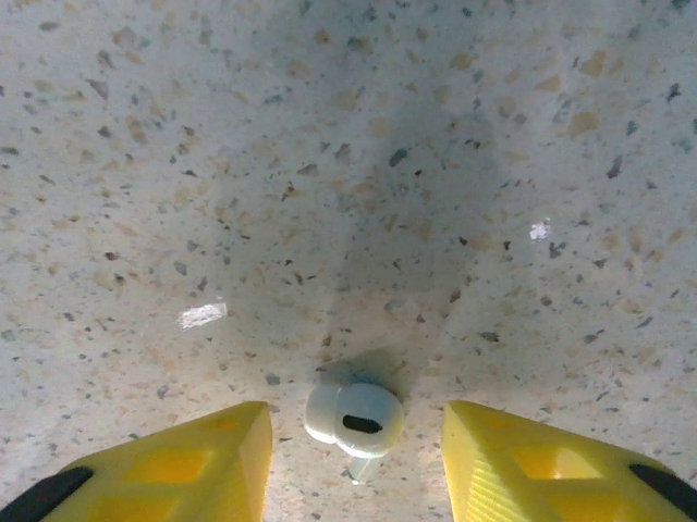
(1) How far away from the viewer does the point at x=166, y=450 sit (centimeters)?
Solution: I'd say 7.1 centimeters.
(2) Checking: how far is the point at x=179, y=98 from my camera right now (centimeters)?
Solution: It's roughly 6.8 centimeters from the lens.
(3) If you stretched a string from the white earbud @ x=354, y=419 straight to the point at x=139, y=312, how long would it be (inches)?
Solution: roughly 2.0 inches
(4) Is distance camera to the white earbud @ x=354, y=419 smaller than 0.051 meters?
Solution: no
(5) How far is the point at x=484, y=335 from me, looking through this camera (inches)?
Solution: Estimated at 3.5 inches.
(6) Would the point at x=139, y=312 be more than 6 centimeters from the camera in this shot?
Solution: yes
